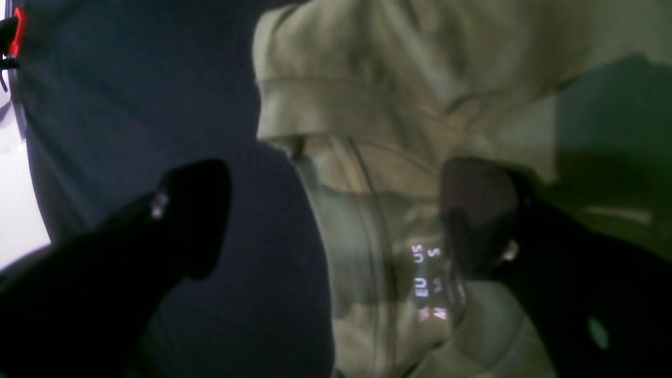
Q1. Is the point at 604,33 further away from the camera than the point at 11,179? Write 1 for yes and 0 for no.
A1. 0

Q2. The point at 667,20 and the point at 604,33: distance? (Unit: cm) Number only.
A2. 1.2

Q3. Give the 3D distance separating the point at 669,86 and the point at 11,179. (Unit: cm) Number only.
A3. 53.7

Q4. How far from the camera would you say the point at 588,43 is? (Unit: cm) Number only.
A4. 7.7

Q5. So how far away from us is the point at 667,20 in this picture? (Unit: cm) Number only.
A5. 6.7

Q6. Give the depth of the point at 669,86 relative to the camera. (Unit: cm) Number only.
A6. 7.1

